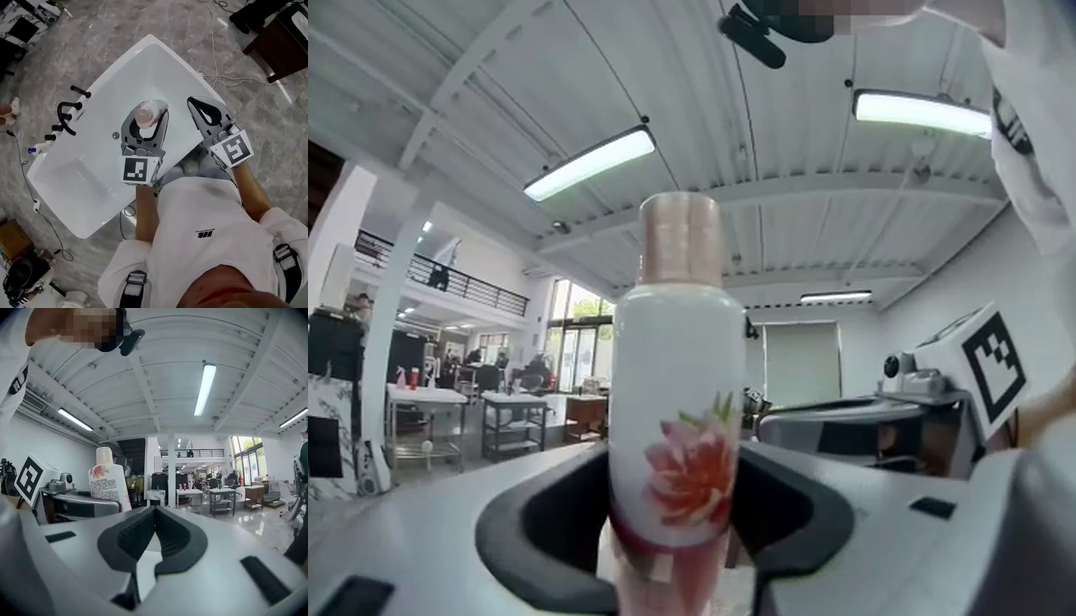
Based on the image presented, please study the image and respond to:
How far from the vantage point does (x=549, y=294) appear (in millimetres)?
4943

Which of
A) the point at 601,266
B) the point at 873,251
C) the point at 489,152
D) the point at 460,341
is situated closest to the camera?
the point at 489,152

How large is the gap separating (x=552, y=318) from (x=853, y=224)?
589.3cm

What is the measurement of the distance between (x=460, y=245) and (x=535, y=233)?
508.0 cm

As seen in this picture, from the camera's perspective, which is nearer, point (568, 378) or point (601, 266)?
point (601, 266)

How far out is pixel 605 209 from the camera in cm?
244.1

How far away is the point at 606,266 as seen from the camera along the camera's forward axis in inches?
147.45

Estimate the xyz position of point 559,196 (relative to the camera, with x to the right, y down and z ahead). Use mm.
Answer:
(-1403, -1245, 2157)

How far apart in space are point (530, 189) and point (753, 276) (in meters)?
3.30

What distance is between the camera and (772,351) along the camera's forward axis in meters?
5.33

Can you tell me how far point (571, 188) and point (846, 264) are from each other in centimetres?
395.8

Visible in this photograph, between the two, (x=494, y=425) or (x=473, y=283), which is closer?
(x=494, y=425)

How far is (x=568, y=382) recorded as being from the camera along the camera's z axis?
4581 millimetres

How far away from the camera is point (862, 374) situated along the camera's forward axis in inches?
178.63

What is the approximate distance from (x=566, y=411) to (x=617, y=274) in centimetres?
257.4

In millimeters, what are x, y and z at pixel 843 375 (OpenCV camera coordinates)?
(3448, 1447, 4680)

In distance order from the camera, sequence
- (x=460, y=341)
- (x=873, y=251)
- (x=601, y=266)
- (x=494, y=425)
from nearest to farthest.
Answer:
1. (x=494, y=425)
2. (x=873, y=251)
3. (x=601, y=266)
4. (x=460, y=341)

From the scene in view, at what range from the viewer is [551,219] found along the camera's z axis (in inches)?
98.85

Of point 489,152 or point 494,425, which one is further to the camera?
point 494,425

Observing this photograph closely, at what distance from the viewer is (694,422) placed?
0.06 meters

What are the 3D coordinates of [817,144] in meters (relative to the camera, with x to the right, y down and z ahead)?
(1.042, -1.330, 1.614)

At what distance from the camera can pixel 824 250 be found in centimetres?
308.2

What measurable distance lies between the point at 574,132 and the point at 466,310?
18.847 ft
